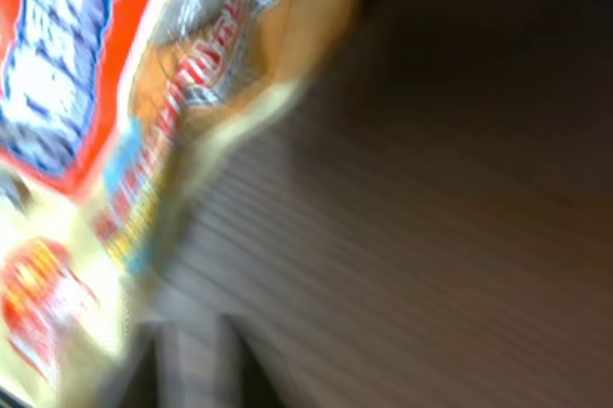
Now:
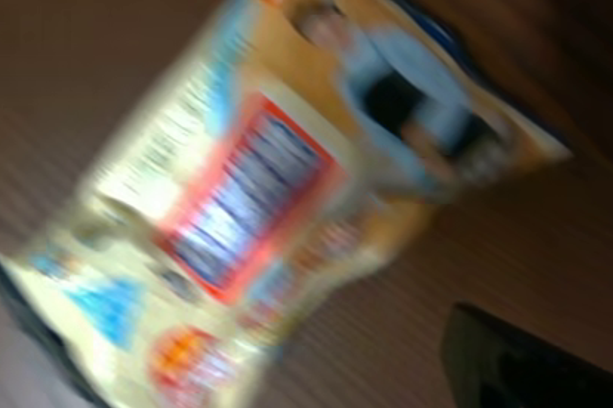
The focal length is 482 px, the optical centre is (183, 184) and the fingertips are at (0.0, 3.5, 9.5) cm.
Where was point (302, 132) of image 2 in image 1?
out of view
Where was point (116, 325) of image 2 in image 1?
out of view
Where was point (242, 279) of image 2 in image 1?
[87, 158]
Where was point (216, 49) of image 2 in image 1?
out of view
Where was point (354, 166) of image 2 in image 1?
out of view
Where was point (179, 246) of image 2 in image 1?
out of view
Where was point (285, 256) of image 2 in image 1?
[137, 113]
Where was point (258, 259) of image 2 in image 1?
[100, 125]
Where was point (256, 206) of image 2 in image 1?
[75, 38]
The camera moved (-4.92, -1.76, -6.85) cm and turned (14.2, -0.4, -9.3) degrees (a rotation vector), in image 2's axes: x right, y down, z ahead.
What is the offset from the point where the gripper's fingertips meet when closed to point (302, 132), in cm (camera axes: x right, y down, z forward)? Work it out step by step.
Match in image 1: out of view, so can't triangulate
Depth: about 18.6 cm
Right of the camera = (x - centre x) * depth / focal length = (302 - 183) * 18.6 / 482 = 4.6 cm
Down from the camera = (y - centre y) * depth / focal length = (132 - 184) * 18.6 / 482 = -2.0 cm
From the fingertips = (right, down, depth) - fingertips = (4.6, -2.0, 18.6) - (0.0, 3.5, 9.5) = (4.6, -5.5, 9.1) cm
Between the fingers? no
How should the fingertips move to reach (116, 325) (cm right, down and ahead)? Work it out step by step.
Match in image 1: out of view, so can't triangulate
Depth: about 20.6 cm
Right of the camera = (x - centre x) * depth / focal length = (116 - 183) * 20.6 / 482 = -2.9 cm
Down from the camera = (y - centre y) * depth / focal length = (325 - 184) * 20.6 / 482 = 6.0 cm
From the fingertips = (right, down, depth) - fingertips = (-2.9, 6.0, 20.6) - (0.0, 3.5, 9.5) = (-2.9, 2.5, 11.1) cm
Between the fingers? no
